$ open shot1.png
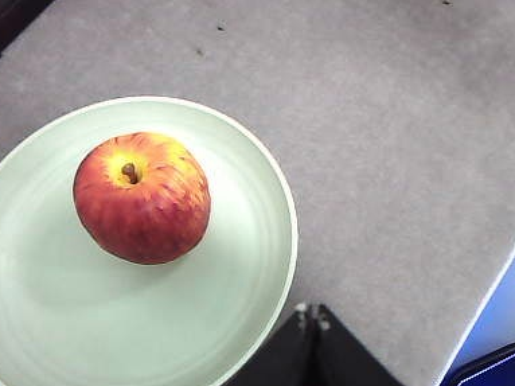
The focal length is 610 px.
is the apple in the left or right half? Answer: Left
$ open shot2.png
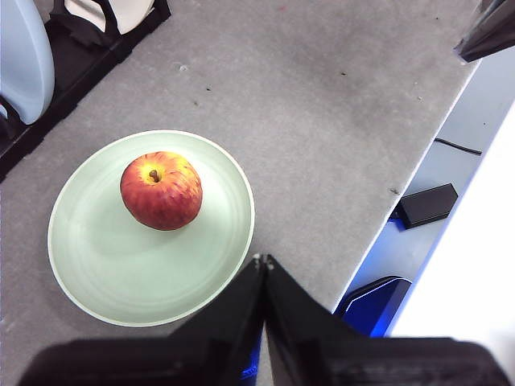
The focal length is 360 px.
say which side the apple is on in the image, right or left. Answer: Left
